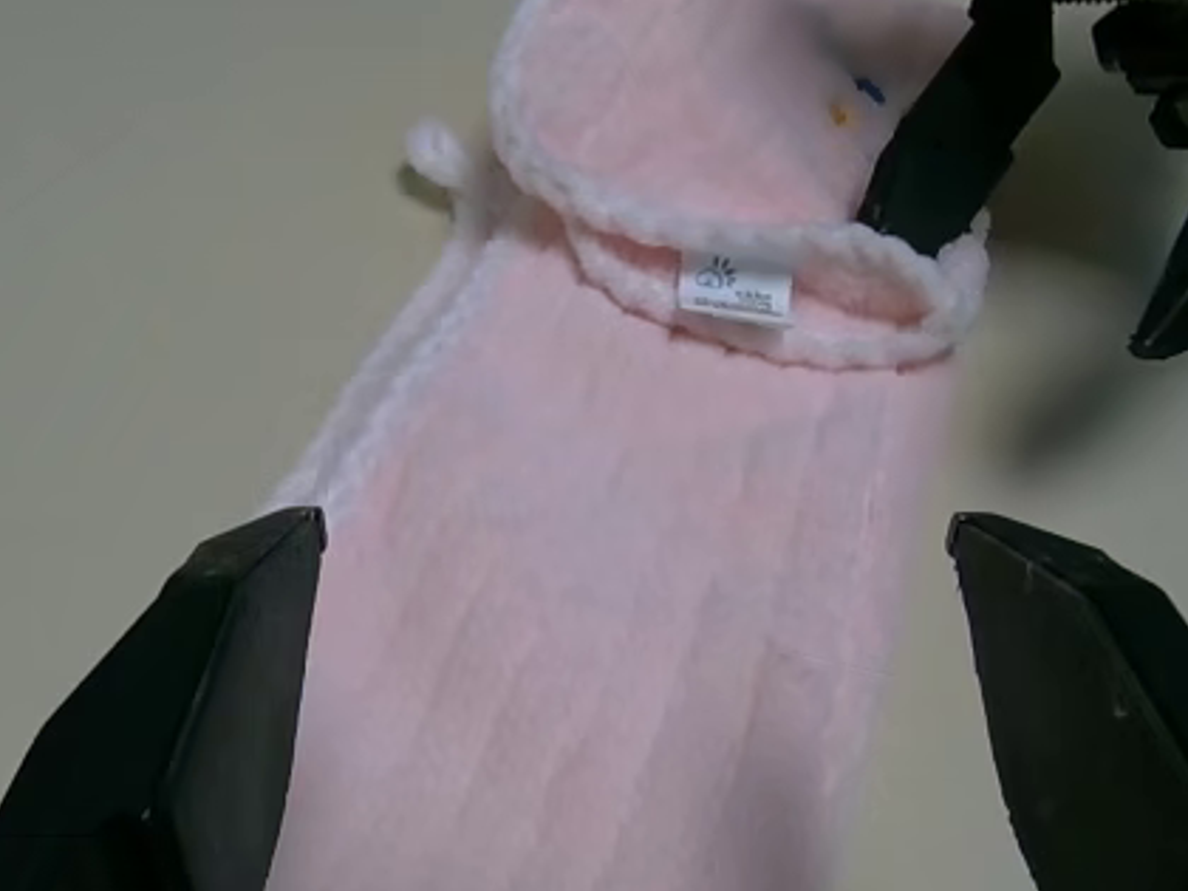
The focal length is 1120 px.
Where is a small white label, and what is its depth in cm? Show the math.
Pixel: (736, 287)
Endpoints: (681, 277), (790, 297)
Span in pixels = √((790 − 681)² + (297 − 277)²) = 111 px
Physical span ≈ 2.5 cm
Depth = focal length × physical span / span in pixels = 1120 × 2.5 / 111 = 25.2 cm
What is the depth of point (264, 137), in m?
0.346
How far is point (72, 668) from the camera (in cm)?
21.5
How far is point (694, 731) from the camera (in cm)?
19.7
